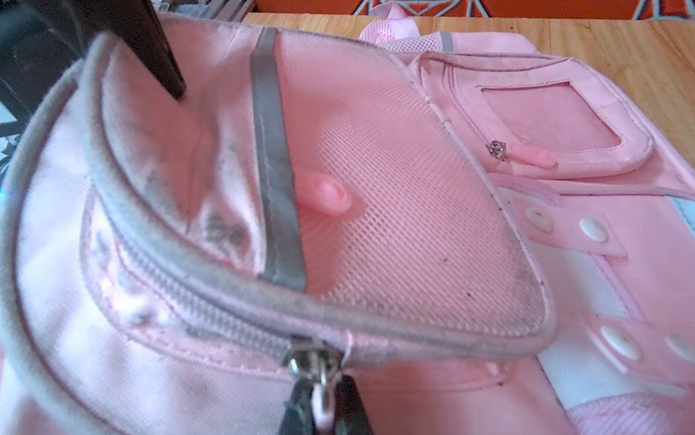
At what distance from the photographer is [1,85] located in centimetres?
23.0

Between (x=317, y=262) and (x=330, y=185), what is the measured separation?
25 mm

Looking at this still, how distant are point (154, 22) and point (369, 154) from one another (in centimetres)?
8.0

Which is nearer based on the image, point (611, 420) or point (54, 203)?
point (54, 203)

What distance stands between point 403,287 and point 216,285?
0.045 m

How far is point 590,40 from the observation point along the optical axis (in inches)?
15.61

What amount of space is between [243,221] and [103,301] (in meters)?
0.042

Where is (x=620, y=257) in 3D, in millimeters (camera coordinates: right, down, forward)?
(130, 17, 179)

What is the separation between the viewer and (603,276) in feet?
0.548

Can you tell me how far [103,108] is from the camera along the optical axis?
0.244 feet

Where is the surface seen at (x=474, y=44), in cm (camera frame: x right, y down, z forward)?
(11.5, -14.9, 32.0)

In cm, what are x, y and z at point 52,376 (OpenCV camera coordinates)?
(-6.9, 3.5, 8.0)

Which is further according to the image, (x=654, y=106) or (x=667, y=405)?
(x=654, y=106)

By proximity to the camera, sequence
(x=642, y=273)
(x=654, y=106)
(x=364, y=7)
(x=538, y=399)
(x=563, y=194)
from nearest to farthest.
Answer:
(x=538, y=399) < (x=642, y=273) < (x=563, y=194) < (x=654, y=106) < (x=364, y=7)

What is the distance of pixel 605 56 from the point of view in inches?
14.95

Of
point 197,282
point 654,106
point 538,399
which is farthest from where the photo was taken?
point 654,106

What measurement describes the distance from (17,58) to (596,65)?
51.6 centimetres

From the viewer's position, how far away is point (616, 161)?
9.16 inches

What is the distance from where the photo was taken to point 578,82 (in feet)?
0.929

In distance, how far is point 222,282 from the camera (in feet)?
0.220

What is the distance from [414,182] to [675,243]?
0.535 feet

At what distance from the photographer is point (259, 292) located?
6.9 cm

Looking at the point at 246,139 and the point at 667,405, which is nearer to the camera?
the point at 246,139
